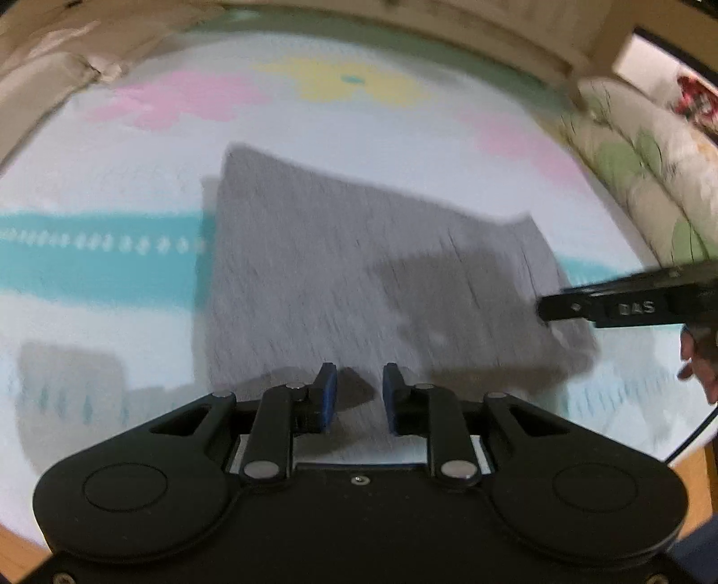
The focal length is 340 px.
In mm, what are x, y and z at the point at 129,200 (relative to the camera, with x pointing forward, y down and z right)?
(266, -94, -230)

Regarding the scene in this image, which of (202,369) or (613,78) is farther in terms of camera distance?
(613,78)

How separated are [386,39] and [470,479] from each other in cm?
122.1

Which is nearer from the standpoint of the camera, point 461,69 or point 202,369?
point 202,369

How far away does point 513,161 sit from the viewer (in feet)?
1.768

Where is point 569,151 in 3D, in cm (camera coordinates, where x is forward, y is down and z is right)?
(70.8, -38.0, 54.7)

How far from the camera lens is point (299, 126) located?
43.1cm

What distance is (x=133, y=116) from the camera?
0.370m

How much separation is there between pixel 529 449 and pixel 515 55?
61.80 inches

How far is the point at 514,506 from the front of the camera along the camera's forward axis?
4.7cm

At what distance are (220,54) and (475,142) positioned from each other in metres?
0.585

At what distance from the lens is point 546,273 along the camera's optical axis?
13.41 inches

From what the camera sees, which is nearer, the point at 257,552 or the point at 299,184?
the point at 257,552

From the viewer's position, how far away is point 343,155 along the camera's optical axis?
409 mm

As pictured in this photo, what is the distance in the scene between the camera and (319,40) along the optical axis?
0.739 metres

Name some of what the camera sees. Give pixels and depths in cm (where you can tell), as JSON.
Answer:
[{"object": "pale mat", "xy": [135, 148], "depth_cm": 33.0}, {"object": "patterned mat", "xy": [112, 279], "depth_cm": 20.4}, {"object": "floral cushion", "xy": [646, 180]}]

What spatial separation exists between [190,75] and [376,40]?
2.154ft

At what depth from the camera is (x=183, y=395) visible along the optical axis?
0.178 meters
